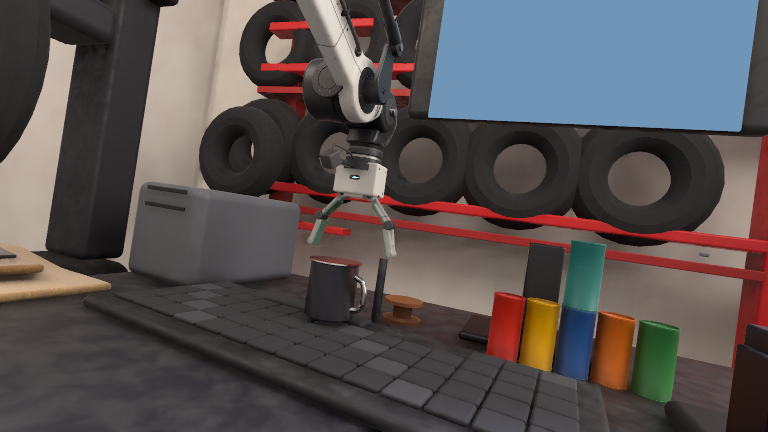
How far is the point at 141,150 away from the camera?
245.8cm

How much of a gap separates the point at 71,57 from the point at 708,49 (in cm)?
267.5

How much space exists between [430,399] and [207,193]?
688 mm

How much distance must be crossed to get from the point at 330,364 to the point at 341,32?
0.425 m

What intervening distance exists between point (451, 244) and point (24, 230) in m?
2.240

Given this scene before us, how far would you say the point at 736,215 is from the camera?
5.905ft

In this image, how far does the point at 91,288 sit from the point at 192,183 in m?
2.320

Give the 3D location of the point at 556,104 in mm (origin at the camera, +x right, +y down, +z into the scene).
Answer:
(369, -238, 815)

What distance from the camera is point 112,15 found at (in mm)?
993

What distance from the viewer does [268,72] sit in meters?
2.280

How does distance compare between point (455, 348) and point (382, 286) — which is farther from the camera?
point (382, 286)

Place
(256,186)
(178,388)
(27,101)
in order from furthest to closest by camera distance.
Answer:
1. (256,186)
2. (27,101)
3. (178,388)

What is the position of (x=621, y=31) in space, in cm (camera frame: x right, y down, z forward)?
(48.7, -37.8, 78.2)

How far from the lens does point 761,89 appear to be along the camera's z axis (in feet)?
2.320

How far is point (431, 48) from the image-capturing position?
92.4 centimetres

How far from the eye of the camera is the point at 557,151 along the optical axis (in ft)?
5.659

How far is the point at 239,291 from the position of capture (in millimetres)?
826

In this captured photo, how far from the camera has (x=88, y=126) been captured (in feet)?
3.409

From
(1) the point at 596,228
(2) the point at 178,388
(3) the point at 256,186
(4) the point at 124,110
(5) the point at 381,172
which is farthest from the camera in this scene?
(3) the point at 256,186

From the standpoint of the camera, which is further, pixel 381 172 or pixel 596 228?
pixel 596 228

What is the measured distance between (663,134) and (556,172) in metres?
0.432

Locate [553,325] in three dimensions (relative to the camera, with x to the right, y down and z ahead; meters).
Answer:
(0.303, 0.196, 0.681)

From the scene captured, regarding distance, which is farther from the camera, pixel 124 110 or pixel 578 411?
pixel 124 110
